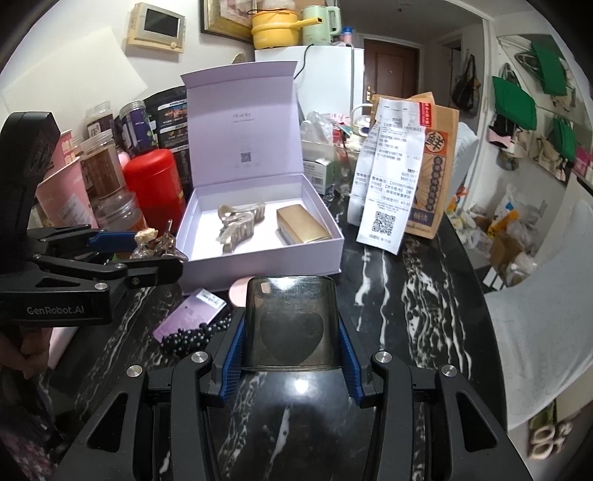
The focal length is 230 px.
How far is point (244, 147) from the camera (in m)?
0.400
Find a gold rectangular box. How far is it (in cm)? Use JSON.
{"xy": [299, 228], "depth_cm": 32.4}
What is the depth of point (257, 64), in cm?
31.4
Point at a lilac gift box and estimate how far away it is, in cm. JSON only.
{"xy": [245, 154], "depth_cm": 40.5}
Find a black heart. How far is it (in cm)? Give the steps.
Pixel: (291, 336)
Edge pixels: (261, 339), (321, 339)
Span in the image = 321 - 261 = 60 px
Actual span ~ 2.6 cm
Depth = focal length * actual span / span in the image = 230 * 2.6 / 60 = 10.0 cm
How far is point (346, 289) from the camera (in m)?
0.289
